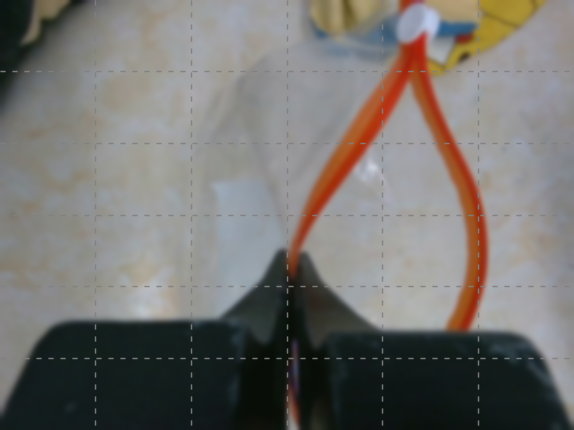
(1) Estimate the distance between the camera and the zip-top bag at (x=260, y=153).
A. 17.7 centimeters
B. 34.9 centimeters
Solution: B.
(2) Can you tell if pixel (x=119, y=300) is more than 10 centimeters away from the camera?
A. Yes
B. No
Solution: A.
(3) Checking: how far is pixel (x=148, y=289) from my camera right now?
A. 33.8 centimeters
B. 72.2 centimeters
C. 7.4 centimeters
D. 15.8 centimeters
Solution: A.
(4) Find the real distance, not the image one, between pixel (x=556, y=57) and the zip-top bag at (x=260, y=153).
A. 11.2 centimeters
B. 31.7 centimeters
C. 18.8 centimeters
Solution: B.
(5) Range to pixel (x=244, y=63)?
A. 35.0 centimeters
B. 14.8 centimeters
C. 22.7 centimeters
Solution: A.
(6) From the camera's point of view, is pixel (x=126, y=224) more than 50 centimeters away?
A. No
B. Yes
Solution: A.
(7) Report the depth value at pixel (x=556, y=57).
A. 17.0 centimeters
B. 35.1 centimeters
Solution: B.
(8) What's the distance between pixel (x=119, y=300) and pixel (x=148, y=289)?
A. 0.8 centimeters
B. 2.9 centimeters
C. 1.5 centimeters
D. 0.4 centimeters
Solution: B.
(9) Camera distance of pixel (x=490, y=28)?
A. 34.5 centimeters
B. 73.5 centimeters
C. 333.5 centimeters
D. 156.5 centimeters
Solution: A.
